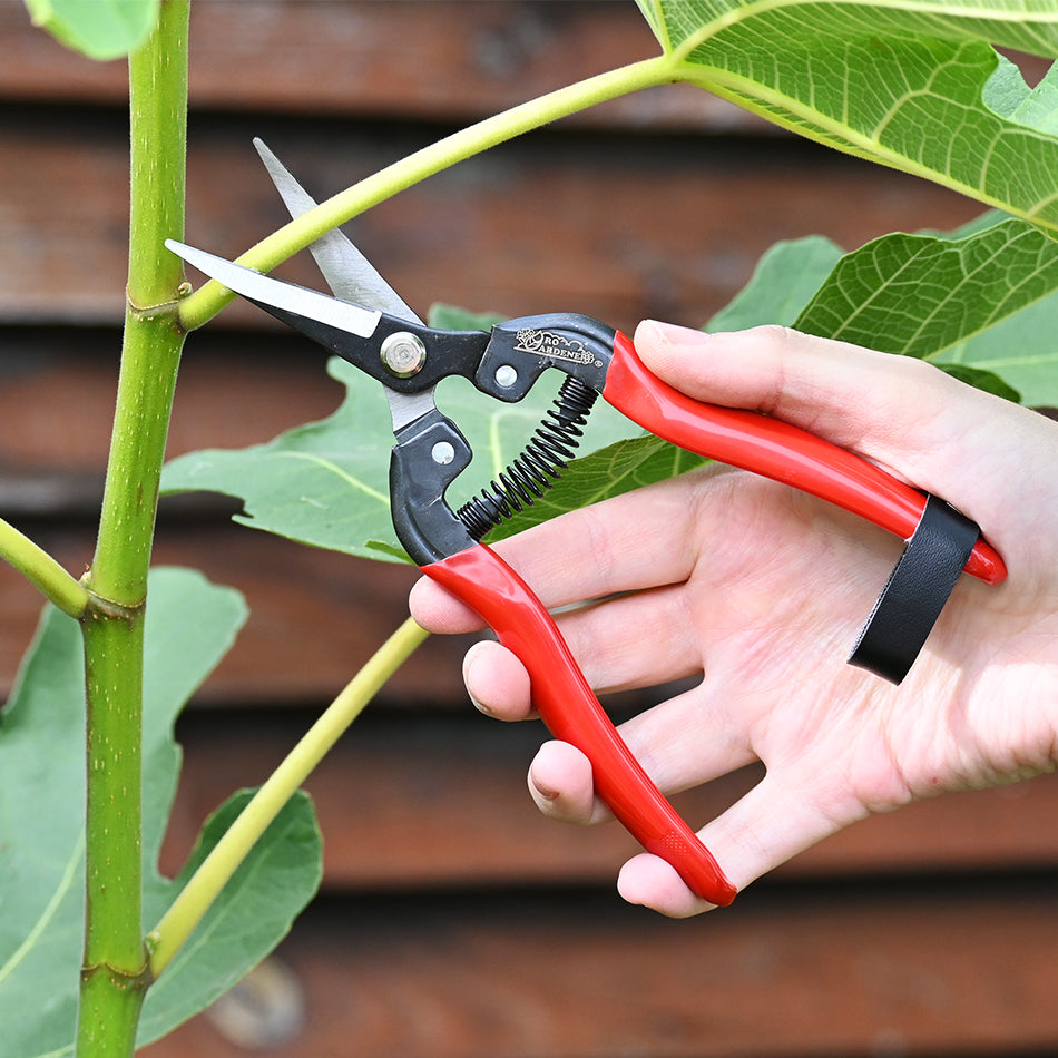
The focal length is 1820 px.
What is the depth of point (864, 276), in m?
0.40
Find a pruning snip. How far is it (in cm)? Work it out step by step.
Position in the image: (540, 462)
Edges: (166, 242), (901, 676)
Apparent span = √((901 − 166)² + (676 − 242)²) = 854 px
Actual span ≈ 18.6 cm
Depth = focal length × actual span / apparent span = 1820 × 18.6 / 854 = 39.6 cm
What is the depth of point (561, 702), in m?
0.40
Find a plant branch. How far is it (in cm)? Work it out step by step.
Position in the image: (423, 169)
Edges: (179, 306), (667, 56)
Apparent span = √((667 − 179)² + (306 − 56)²) = 548 px
Actual span ≈ 10.5 cm
Depth = focal length × actual span / apparent span = 1820 × 10.5 / 548 = 34.9 cm
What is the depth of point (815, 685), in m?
0.44
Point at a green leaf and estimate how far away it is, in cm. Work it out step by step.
Position in the image: (355, 462)
Edges: (165, 489), (613, 409)
Apparent span = √((613 − 165)² + (489 − 409)²) = 455 px
Actual span ≈ 11.3 cm
Depth = focal length × actual span / apparent span = 1820 × 11.3 / 455 = 45.2 cm
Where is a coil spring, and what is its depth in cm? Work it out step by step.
Position in the image: (534, 461)
Edges: (472, 536), (593, 390)
Apparent span = √((593 − 472)² + (536 − 390)²) = 190 px
Actual span ≈ 4.2 cm
Depth = focal length × actual span / apparent span = 1820 × 4.2 / 190 = 40.2 cm
